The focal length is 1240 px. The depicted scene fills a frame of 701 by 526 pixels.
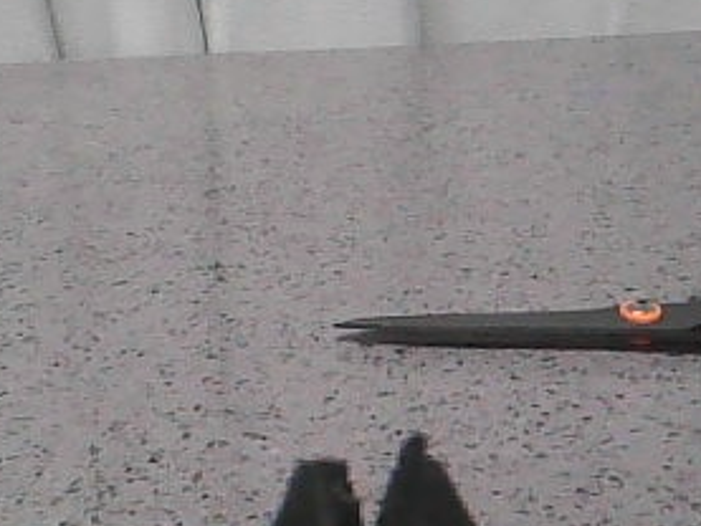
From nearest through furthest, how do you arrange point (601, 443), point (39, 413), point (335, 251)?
point (601, 443)
point (39, 413)
point (335, 251)

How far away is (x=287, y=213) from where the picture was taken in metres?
0.423

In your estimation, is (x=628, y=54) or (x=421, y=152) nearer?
(x=421, y=152)

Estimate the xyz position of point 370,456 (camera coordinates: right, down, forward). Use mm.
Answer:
(5, 44, 290)

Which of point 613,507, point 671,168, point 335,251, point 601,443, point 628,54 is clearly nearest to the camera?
point 613,507

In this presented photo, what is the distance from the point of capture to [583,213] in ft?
1.349

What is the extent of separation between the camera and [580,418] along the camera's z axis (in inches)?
11.79

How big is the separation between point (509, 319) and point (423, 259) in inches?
2.25

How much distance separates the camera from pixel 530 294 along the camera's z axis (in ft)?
1.184

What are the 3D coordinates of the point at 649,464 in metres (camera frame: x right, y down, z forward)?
(0.067, 0.045, 0.282)

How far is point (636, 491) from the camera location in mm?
273

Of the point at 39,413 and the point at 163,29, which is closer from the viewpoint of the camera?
the point at 39,413

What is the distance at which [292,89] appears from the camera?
1.790 feet

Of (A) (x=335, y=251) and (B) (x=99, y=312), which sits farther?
(A) (x=335, y=251)

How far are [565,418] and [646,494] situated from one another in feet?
0.109

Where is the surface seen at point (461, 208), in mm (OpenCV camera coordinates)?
(38, -18, 421)

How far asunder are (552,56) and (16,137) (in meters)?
0.243

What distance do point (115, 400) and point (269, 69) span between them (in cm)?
28.5

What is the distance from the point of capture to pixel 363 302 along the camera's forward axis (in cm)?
36.1

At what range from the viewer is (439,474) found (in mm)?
111

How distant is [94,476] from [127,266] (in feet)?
0.370

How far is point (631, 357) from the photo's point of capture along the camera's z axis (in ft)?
1.068

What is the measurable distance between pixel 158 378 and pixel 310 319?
0.157 feet
